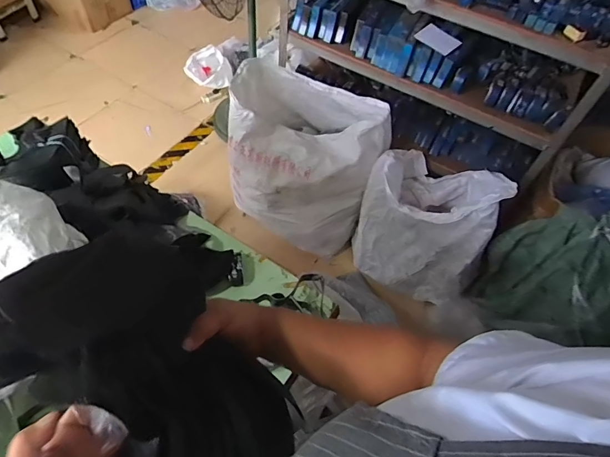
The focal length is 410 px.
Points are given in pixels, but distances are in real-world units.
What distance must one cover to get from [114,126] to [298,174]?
4.398 ft

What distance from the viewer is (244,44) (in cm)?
241.5

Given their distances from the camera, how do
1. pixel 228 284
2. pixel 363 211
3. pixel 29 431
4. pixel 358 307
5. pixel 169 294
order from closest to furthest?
1. pixel 29 431
2. pixel 169 294
3. pixel 228 284
4. pixel 358 307
5. pixel 363 211

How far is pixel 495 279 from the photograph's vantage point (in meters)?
1.56

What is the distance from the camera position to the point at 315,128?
1.82 m

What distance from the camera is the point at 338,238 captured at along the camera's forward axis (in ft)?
6.14

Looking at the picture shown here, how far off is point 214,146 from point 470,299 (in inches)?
58.13

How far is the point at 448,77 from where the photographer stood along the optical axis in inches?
53.80

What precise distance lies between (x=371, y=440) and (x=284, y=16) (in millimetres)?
1533

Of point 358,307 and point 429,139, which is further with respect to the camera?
point 429,139

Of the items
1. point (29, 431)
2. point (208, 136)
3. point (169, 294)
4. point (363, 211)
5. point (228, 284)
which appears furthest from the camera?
point (208, 136)

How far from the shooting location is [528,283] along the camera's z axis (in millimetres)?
1469

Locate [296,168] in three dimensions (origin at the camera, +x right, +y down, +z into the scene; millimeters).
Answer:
(-34, -231, 1598)

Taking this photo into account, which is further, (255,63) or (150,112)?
(150,112)

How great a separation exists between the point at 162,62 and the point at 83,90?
48.1 centimetres

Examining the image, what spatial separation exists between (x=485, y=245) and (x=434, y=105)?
0.57 meters

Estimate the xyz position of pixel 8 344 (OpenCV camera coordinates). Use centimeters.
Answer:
(-25.9, 10.1, 36.1)

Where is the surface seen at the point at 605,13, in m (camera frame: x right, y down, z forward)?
(0.718, -0.516, 0.989)

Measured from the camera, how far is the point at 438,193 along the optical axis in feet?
5.39

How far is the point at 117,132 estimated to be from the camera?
2327mm

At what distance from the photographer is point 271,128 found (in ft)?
5.15

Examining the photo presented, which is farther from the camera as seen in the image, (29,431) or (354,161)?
(354,161)

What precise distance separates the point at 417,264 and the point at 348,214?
0.35m
